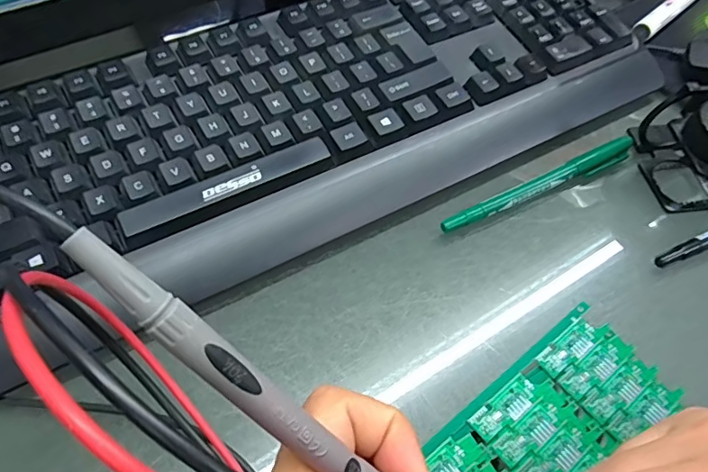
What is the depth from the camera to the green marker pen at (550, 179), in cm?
30.7
